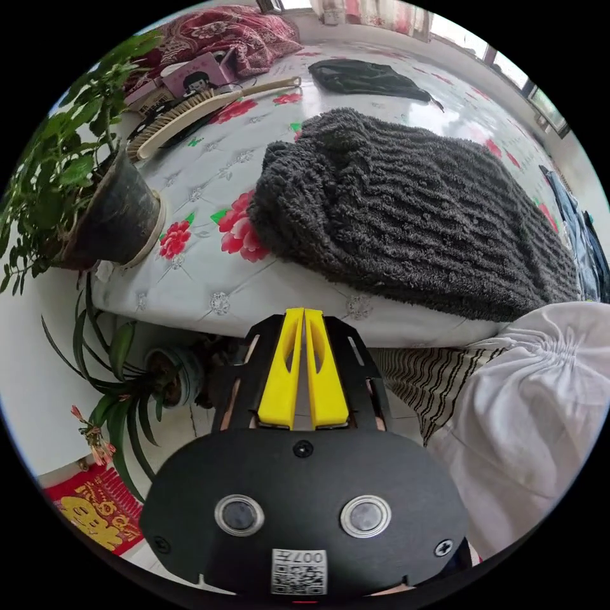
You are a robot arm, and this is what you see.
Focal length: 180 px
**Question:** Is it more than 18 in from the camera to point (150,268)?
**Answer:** nope

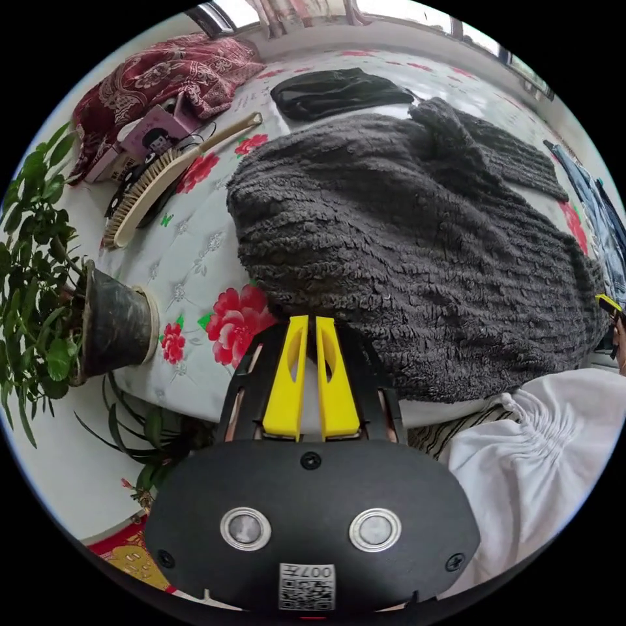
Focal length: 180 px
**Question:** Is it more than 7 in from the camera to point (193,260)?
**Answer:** yep

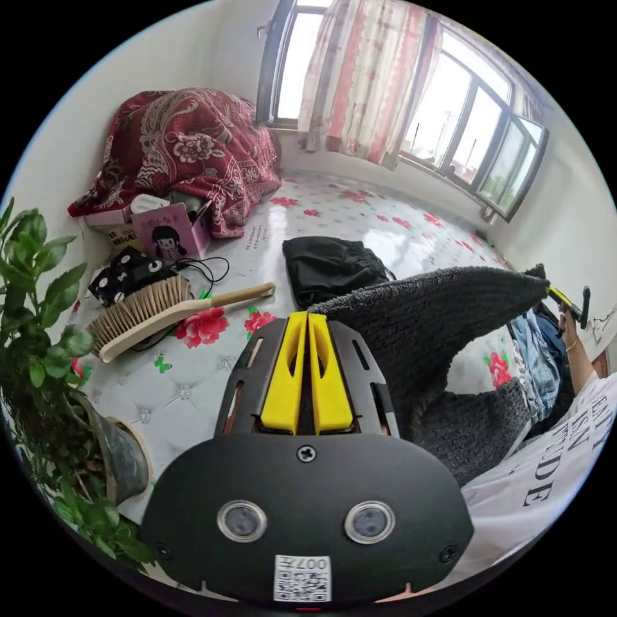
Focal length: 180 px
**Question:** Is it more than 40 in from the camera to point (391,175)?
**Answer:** yep

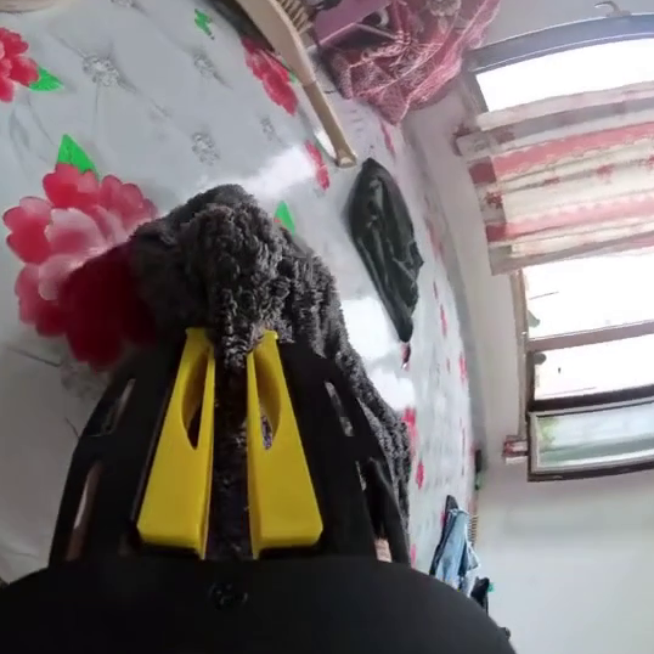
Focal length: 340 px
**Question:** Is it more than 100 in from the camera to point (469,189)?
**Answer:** nope

